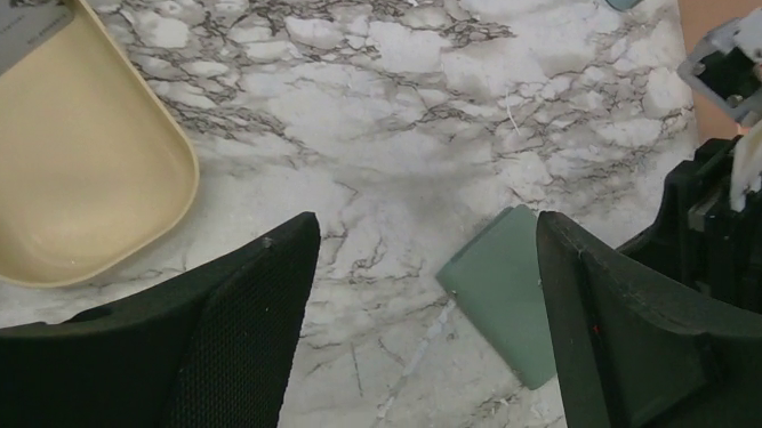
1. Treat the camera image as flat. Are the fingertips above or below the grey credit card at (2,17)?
The fingertips appear below the grey credit card at (2,17) in the camera image.
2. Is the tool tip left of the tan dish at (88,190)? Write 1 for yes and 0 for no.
0
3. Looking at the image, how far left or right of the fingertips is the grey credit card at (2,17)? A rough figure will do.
That's 22 cm left.
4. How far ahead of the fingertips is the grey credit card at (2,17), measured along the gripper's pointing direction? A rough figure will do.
Roughly 14 cm ahead of the tips.
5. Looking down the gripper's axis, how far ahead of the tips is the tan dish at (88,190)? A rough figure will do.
Approximately 8 cm.
